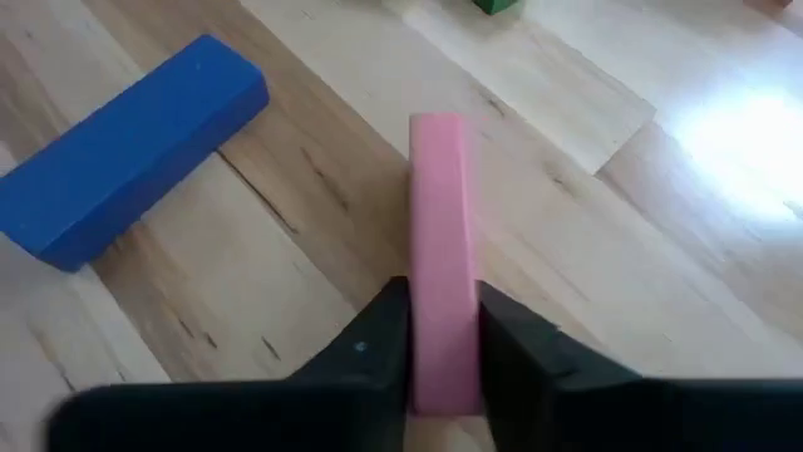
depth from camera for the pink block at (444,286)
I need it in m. ~0.090 m
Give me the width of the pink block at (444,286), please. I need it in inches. ~0.5 in
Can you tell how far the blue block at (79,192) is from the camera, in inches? ~3.7 in
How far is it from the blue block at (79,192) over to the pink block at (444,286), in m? ~0.088 m
